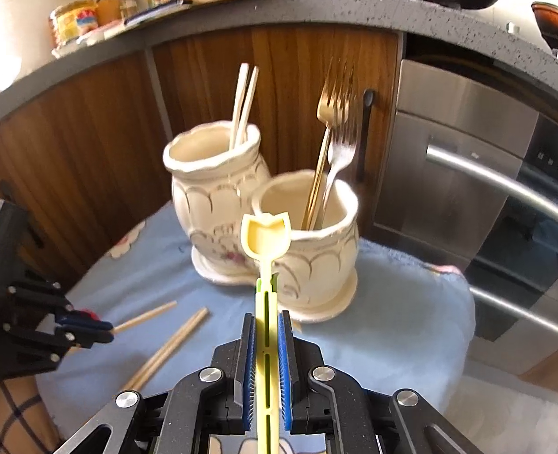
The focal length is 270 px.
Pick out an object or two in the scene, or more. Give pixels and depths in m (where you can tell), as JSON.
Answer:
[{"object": "cream twin-pot holder", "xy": [312, 246], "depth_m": 0.187}, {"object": "steel oven", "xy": [511, 228]}]

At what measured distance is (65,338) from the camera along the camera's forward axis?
165 mm

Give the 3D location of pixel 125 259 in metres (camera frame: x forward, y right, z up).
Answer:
(0.324, -0.207, -0.040)

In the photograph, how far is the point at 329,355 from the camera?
0.750 feet

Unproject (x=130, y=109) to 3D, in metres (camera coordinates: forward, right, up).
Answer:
(0.467, -0.302, 0.251)

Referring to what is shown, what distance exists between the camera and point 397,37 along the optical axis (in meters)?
0.261

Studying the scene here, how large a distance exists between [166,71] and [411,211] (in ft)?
1.762

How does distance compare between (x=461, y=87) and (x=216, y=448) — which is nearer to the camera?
(x=216, y=448)

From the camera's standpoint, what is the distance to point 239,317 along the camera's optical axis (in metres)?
0.262

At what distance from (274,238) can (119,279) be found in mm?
265

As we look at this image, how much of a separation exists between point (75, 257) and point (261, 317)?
20.72 inches

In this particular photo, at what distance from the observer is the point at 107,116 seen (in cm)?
42.4

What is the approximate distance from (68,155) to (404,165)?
22.46 inches

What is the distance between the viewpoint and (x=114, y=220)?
20.36 inches

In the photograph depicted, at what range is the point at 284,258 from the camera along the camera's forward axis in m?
0.196

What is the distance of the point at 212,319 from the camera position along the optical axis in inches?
10.28

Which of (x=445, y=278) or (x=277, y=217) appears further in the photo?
(x=445, y=278)

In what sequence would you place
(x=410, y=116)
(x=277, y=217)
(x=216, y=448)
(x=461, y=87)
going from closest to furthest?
(x=277, y=217) → (x=216, y=448) → (x=461, y=87) → (x=410, y=116)
